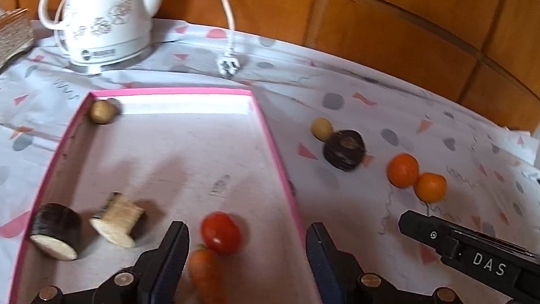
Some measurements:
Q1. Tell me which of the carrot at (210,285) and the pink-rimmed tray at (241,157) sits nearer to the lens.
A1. The carrot

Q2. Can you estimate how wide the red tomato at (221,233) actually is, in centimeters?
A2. 2.5 centimeters

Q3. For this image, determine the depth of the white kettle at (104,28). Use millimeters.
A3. 313 millimeters

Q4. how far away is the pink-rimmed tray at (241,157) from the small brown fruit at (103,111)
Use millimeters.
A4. 156 millimeters

